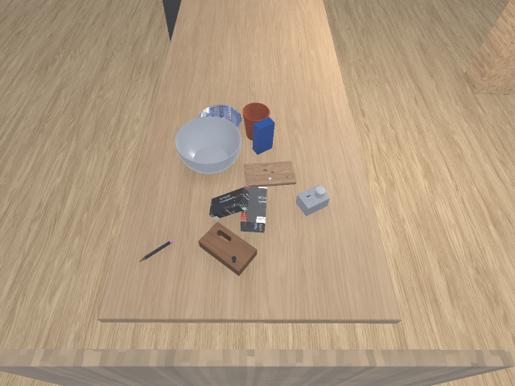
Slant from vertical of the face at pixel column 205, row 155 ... 90°
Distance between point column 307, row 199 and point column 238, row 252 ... 23 cm
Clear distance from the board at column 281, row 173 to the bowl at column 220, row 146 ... 3 cm
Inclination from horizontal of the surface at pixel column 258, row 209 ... 0°
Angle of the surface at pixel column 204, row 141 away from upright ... 42°
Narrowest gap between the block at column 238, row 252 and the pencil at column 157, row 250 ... 6 cm
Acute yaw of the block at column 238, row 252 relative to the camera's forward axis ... 56°
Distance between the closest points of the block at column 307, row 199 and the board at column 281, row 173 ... 5 cm
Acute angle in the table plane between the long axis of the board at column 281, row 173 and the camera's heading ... 81°
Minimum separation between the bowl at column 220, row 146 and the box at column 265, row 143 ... 4 cm
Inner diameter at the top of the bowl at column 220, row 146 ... 18 cm
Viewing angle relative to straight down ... 35°
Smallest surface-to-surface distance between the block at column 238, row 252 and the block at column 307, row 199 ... 17 cm
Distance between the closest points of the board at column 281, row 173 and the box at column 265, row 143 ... 4 cm
